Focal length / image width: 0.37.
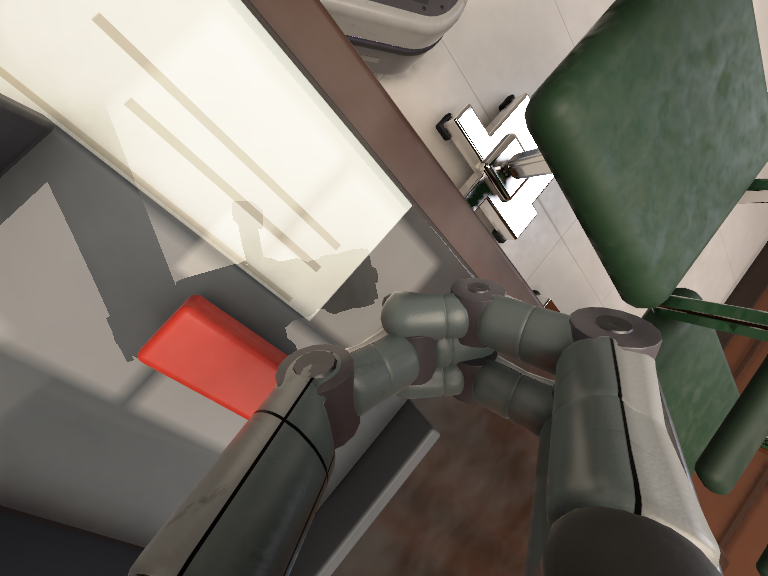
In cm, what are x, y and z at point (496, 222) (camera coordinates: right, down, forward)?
(39.1, -22.8, 107.3)

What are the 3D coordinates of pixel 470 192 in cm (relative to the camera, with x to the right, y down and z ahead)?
(27.2, -30.0, 97.0)

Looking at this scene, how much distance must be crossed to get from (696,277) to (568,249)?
108.1 centimetres

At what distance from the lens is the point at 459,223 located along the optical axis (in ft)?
0.59

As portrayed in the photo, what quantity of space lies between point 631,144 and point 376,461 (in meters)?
0.63

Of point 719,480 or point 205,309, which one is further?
point 719,480

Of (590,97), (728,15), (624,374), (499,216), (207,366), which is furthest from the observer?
(499,216)

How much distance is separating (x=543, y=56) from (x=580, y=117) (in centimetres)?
87.1

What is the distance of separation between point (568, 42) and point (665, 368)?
114.0 centimetres

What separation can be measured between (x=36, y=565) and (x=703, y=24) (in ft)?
3.11

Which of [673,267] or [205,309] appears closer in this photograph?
[205,309]

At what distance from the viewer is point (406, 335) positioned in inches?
3.55

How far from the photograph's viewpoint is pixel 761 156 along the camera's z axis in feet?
2.21

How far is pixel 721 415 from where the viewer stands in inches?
33.90

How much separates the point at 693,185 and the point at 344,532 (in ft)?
2.72

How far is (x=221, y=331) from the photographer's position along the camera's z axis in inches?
4.24

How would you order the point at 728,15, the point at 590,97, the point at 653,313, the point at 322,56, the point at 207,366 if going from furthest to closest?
the point at 653,313, the point at 728,15, the point at 590,97, the point at 322,56, the point at 207,366

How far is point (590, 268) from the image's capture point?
1.39 m

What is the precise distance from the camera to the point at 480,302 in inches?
3.40

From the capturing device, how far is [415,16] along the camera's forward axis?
64.5 cm

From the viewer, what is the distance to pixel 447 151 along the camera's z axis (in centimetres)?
101.1

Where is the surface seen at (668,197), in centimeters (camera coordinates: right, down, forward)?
(53.1, -16.9, 57.6)

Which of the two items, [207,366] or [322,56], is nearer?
[207,366]
